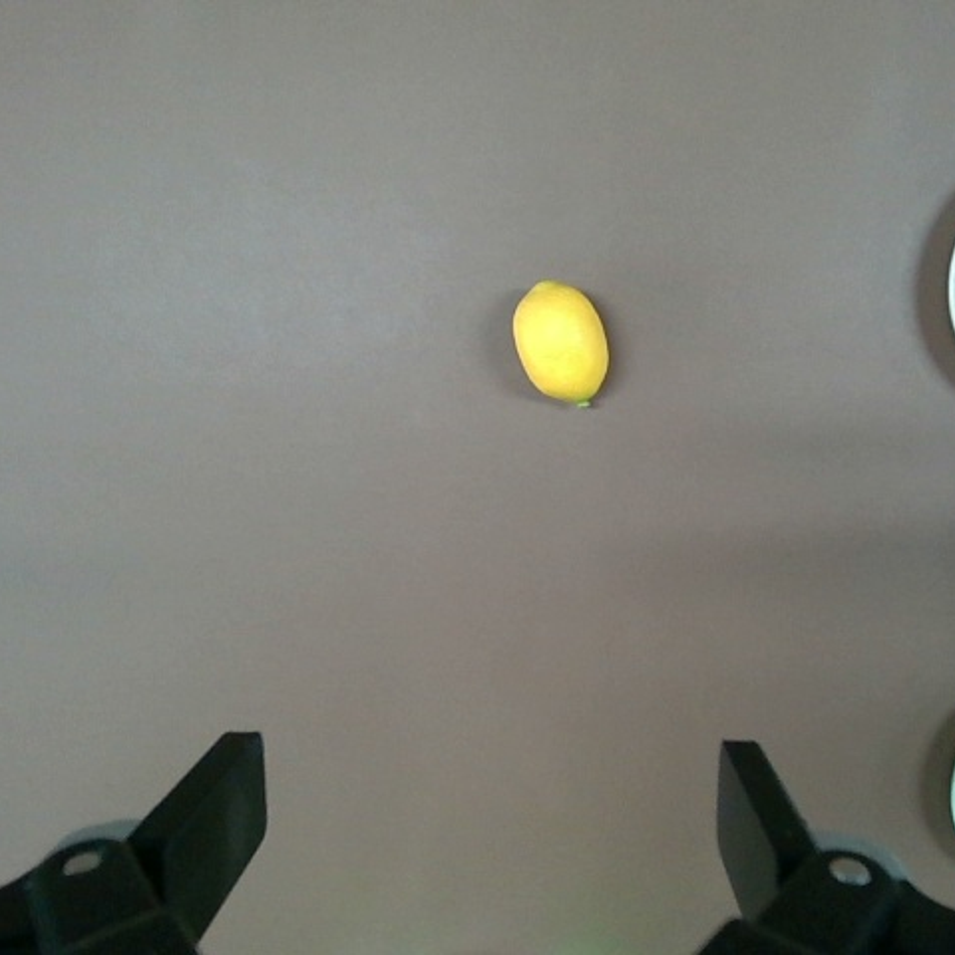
Question: How far away along the pointing direction is the lemon at [560, 337] from the gripper fingertips?
Answer: 37.1cm

Question: Move the end effector until it points at the lemon at [560, 337] — how far in each direction, sideways and vertical?
Answer: 2.2cm to the right and 13.1cm up

